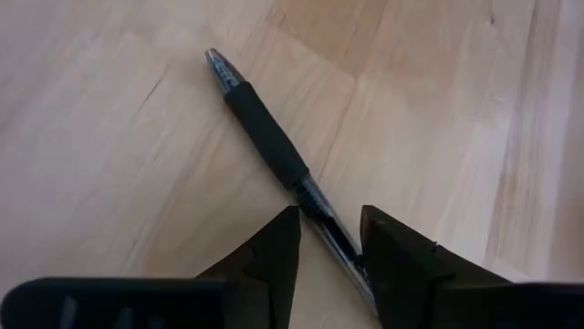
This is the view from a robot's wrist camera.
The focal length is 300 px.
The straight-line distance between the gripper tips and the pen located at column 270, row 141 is 4.1 centimeters.
